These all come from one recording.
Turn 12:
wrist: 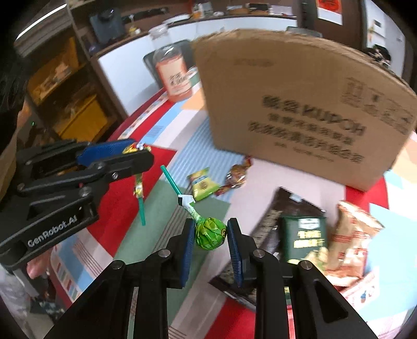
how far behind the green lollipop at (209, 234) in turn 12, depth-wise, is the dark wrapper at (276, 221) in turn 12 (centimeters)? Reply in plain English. It's 4.3cm deeper.
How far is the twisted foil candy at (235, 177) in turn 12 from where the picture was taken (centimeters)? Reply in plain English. Roughly 18.2cm from the viewpoint.
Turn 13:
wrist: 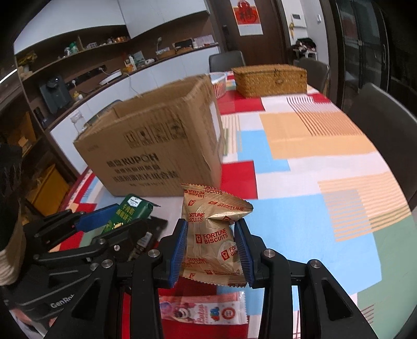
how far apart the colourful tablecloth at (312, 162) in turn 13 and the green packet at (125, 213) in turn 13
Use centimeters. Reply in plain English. I'd say 29.0cm.
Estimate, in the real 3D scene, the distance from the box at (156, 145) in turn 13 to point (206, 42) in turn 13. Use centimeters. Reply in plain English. Estimated: 214.8cm.
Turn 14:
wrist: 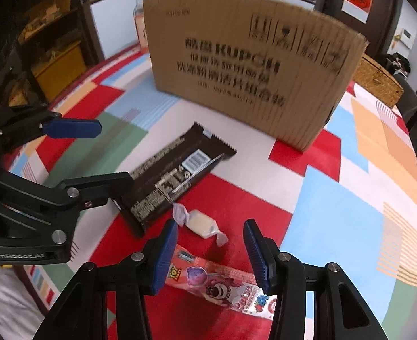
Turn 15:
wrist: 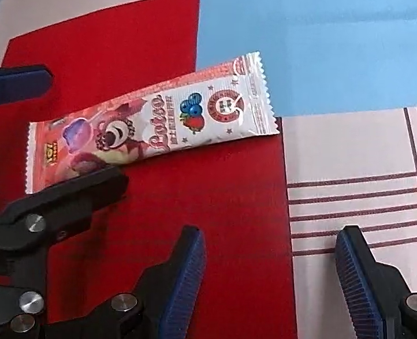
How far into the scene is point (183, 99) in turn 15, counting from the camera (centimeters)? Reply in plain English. Depth: 14.8cm.
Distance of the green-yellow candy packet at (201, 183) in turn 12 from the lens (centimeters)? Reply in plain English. Around 18.6cm.
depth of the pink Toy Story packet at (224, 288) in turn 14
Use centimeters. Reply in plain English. It's 11.3cm away.
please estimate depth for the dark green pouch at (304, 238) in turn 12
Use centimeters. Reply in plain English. 11.8cm or so.
